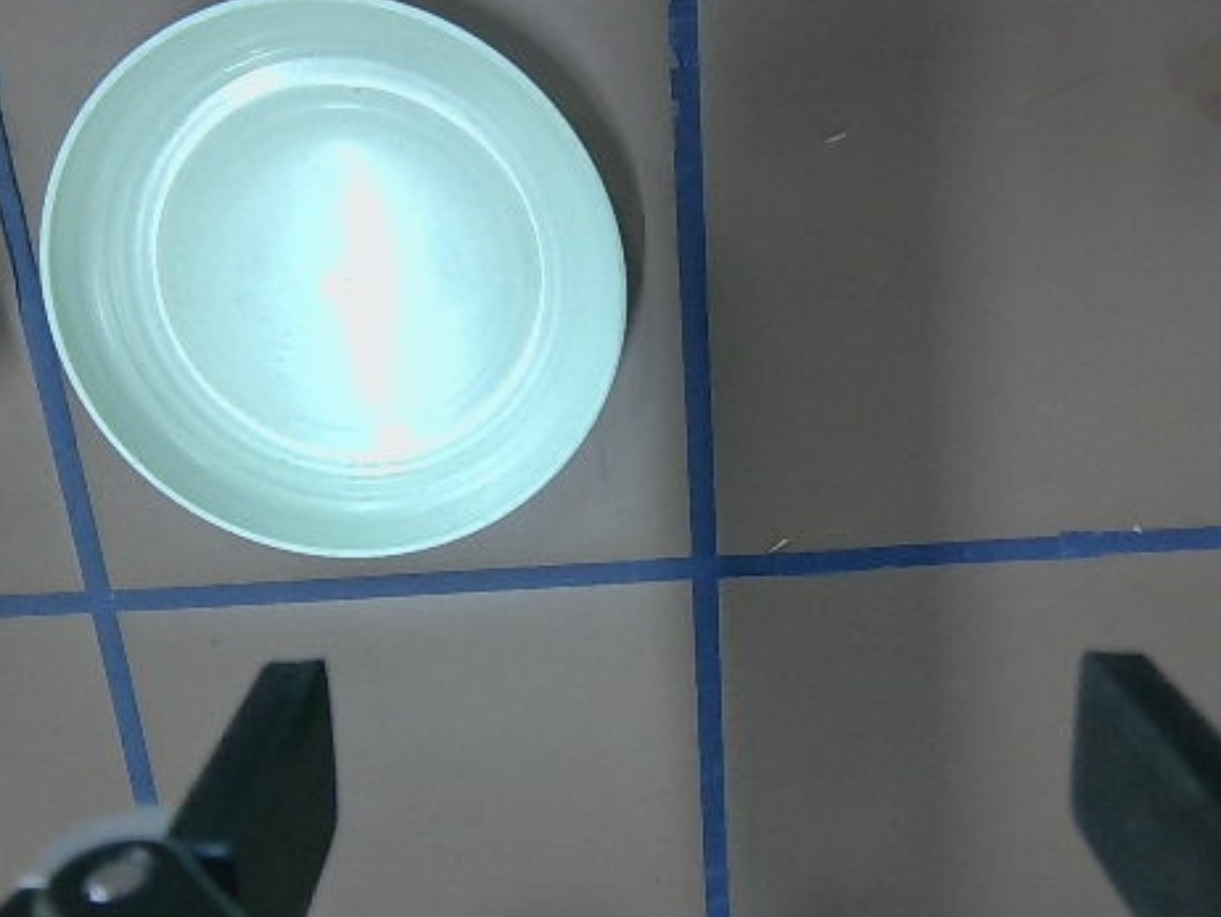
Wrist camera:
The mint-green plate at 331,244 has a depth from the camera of 43 cm.
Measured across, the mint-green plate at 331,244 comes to 20 cm.
